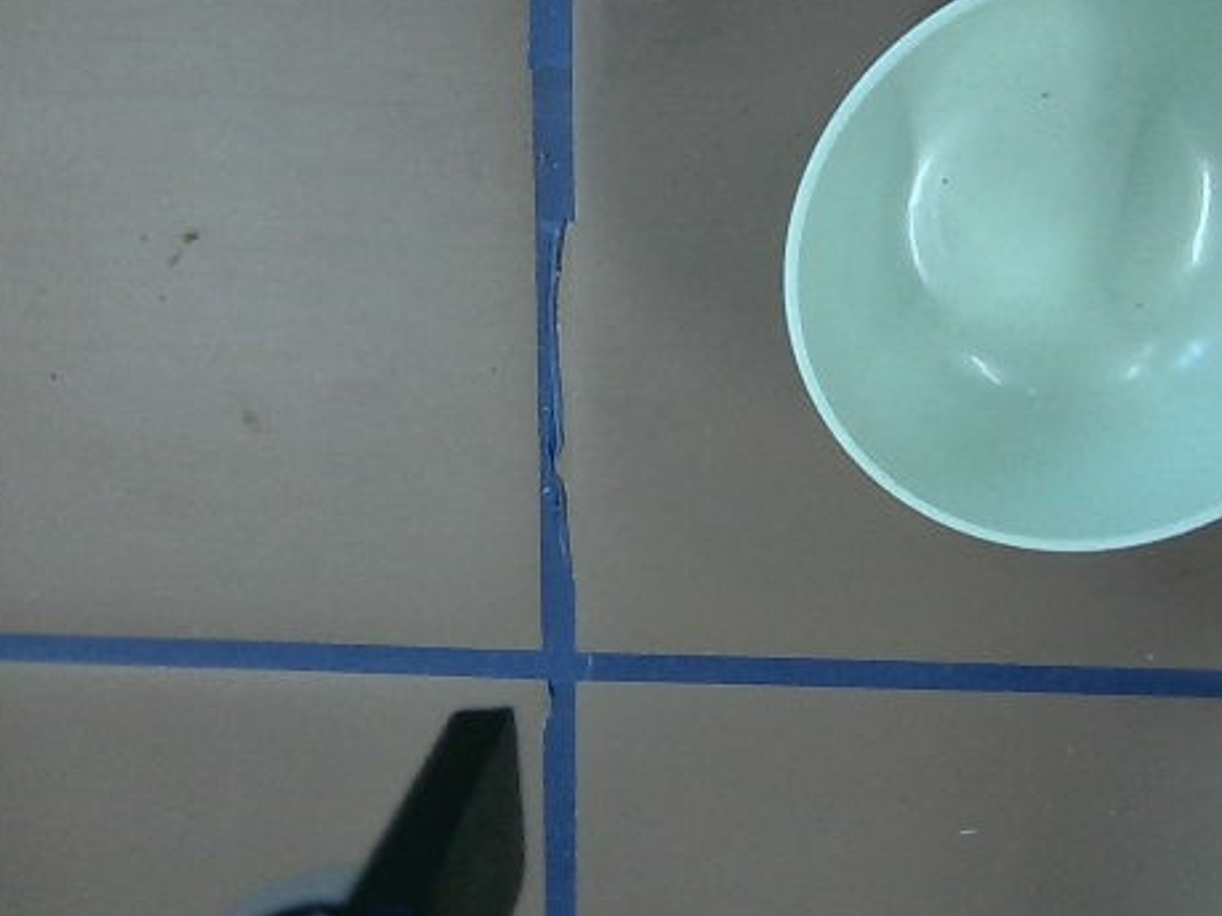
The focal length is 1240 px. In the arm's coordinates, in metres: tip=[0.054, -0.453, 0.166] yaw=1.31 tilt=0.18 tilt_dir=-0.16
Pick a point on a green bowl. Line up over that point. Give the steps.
Green bowl: at (1100, 243)
Spot straight below the gripper: (838, 383)
Error right in the picture ~ 0.069 m
Error up in the picture ~ 0.020 m
Picture right, in the arm's axes = (cos(yaw), sin(yaw)) = (cos(1.31), sin(1.31)) = (0.258, 0.966)
Picture up, in the arm's axes = (-sin(yaw), cos(yaw)) = (-0.966, 0.258)
Move = error right * picture right + error up * picture up = 0.069 * (0.258, 0.966) + 0.020 * (-0.966, 0.258) = (-0.002, 0.072) m
Goal = tip + move = (0.054, -0.453) + (-0.002, 0.072) = (0.052, -0.381) m
Length of the move = sqrt((-0.002)**2 + 0.072**2) = 0.072 m
Lined up already (within 0.02 m)? 0.072 >= 0.02, so no
